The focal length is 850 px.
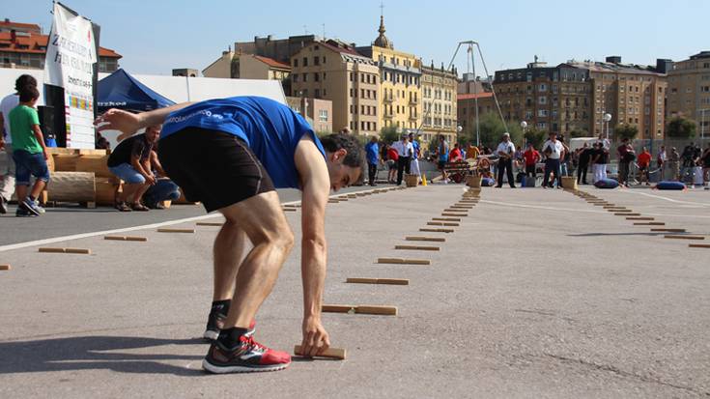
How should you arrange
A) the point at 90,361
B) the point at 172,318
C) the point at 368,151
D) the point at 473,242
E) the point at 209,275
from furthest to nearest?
the point at 368,151 → the point at 473,242 → the point at 209,275 → the point at 172,318 → the point at 90,361

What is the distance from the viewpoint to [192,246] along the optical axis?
30.1ft

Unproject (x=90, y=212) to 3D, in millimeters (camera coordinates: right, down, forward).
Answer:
(-4394, 208, 14133)

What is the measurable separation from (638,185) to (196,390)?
3073cm

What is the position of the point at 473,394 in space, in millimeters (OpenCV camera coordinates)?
(496, 815, 3555)

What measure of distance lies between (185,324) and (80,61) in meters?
13.0

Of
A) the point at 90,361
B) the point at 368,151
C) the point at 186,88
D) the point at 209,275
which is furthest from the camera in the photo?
the point at 368,151

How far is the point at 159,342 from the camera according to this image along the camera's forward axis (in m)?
4.48

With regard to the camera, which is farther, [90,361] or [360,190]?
[360,190]

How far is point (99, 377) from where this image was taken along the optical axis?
12.4 ft

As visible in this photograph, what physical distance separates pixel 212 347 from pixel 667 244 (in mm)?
7525

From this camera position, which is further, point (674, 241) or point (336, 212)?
point (336, 212)

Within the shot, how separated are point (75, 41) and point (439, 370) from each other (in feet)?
47.2

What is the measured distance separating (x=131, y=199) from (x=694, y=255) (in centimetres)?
954

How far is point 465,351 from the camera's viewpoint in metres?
4.34

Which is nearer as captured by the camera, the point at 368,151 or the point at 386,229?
the point at 386,229

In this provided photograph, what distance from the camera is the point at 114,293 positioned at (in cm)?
606

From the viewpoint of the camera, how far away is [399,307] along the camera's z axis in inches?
221

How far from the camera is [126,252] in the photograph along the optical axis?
8.55 metres

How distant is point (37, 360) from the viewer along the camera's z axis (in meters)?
4.05

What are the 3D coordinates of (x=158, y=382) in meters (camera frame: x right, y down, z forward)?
(-0.85, 0.79, 3.69)

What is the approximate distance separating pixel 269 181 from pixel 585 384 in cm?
172

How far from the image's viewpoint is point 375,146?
30656 millimetres
